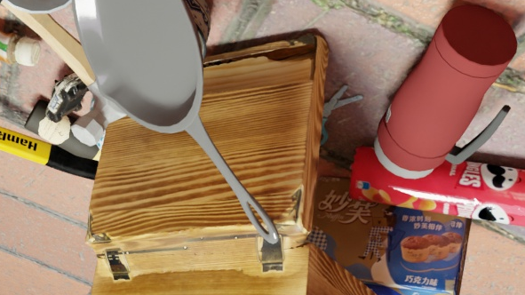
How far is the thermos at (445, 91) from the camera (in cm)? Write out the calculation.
Edge pixels: (494, 11), (390, 171)
Actual size across the line of sight ~ 19.9 cm
Apparent size = sqrt((494 - 390)**2 + (171 - 11)**2) = 191 px
Focal length ~ 820 px
Depth = focal length * actual size / apparent size = 820 * 19.9 / 191 = 85.4 cm
